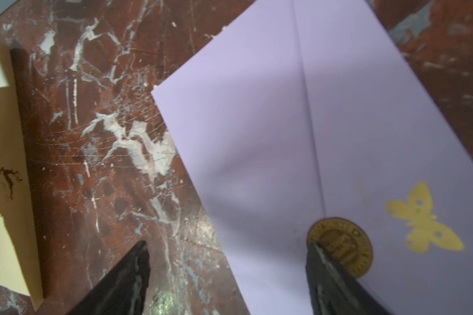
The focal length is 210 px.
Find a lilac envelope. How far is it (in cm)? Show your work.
Pixel: (305, 123)
Edge pixels: (227, 258), (442, 116)
Apparent size = sqrt((442 - 227)^2 + (258 - 116)^2) = 258 px
Real size: about 11.2 cm
Distance from the camera = focal length * real size / apparent size = 210 * 11.2 / 258 = 9.1 cm
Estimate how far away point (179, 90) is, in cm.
12.1
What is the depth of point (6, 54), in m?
0.191
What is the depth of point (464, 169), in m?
0.075
